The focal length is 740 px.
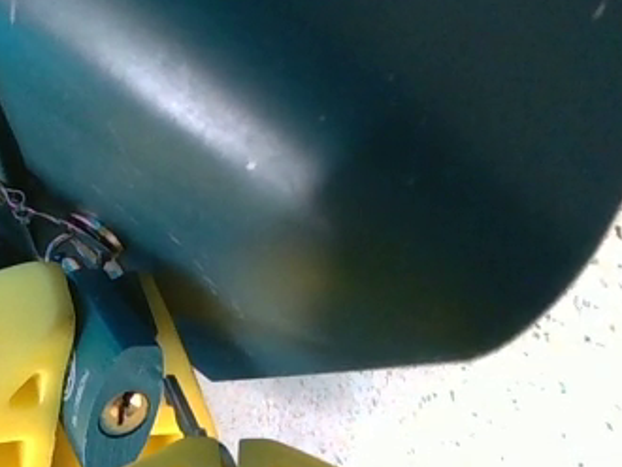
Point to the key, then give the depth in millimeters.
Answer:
[185, 411], 128 millimeters

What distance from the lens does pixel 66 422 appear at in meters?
0.114

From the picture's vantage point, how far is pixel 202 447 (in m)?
0.087

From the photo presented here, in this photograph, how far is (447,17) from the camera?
5.7 centimetres

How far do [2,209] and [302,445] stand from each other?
32.0 cm

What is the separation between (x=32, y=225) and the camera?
131mm

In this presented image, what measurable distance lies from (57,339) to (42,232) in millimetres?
28

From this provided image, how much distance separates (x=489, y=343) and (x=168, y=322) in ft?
0.230

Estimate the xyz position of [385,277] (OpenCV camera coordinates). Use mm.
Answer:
(6, 4, 62)

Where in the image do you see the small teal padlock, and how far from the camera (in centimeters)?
[110,368], 10.6 centimeters

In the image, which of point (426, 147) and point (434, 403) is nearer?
point (426, 147)

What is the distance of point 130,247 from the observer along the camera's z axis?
114mm

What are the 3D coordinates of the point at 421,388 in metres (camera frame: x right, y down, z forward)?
(0.041, 0.059, 0.292)

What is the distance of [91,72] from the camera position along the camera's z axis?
62 mm

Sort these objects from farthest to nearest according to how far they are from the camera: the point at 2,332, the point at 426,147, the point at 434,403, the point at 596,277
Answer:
the point at 434,403 → the point at 596,277 → the point at 2,332 → the point at 426,147

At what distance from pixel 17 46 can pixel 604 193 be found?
5.2 cm

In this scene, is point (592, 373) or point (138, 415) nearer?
point (138, 415)

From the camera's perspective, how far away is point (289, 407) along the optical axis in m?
0.436

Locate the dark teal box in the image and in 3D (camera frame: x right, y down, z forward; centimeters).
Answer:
(332,29), at (0.2, -1.5, 5.5)

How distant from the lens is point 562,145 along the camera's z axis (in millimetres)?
58
